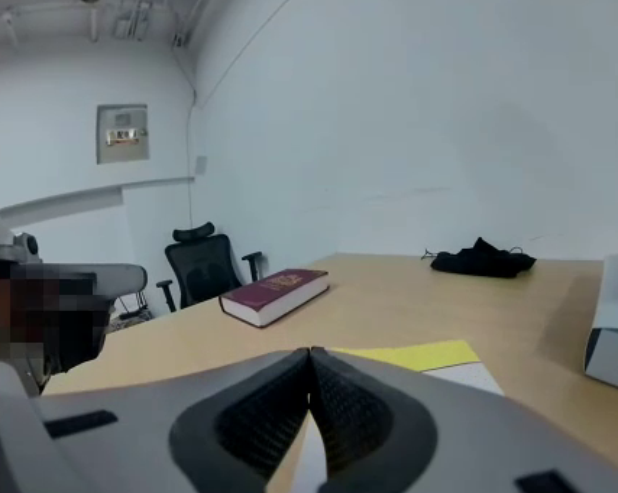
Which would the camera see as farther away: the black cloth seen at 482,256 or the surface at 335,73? My answer is the surface at 335,73.
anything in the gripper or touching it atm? Doesn't look like it's holding anything, the fingertips are together with nothing visible between them.
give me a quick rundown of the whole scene A gripper is over a light wood table with a thick maroon book, a black fabric-looking item, a yellow and white flat item and part of a pale box-like object at the right edge. Behind the table there's a black chair, plain white walls and a grey panel on the wall. Part of another piece of equipment shows at the left edge.
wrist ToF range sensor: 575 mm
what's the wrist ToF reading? 575 mm
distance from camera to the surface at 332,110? It's about 0.790 m away.
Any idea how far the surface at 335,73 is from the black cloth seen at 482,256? That's roughly 0.840 m.
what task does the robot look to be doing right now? It isn't clear from this one frame, but the gripper is over a table with a few items on it, so it may be some kind of tabletop handling.
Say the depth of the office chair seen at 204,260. Depth: 1.622 m.
